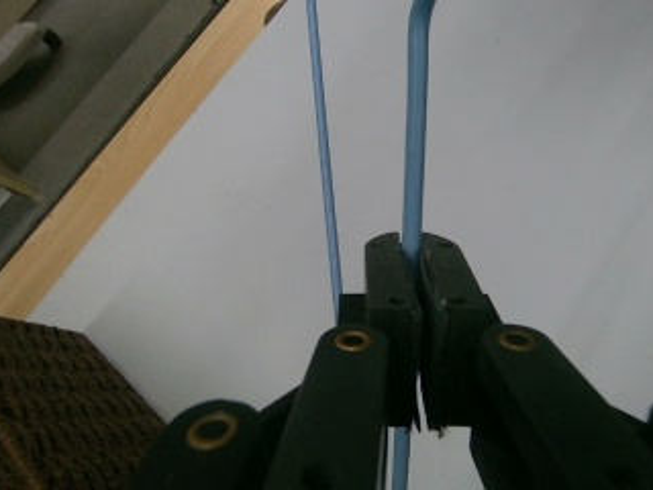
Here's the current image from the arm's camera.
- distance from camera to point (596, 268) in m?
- Approximately 0.274 metres.
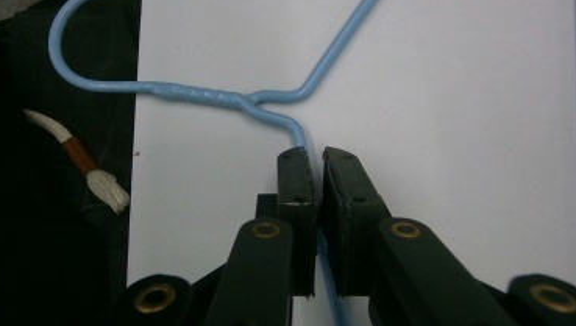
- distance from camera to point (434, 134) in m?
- Approximately 0.116 metres.
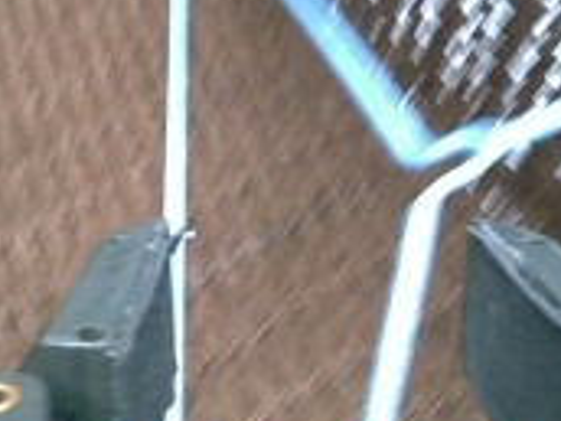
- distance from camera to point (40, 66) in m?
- Approximately 0.289 metres.
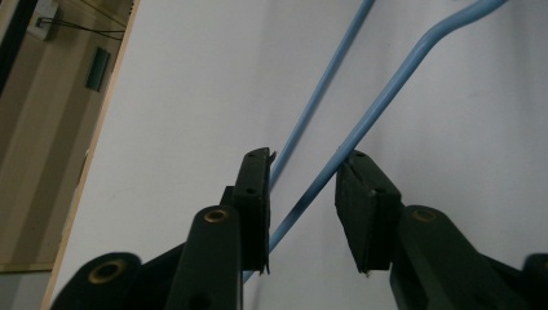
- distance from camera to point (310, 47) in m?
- Approximately 0.184 metres.
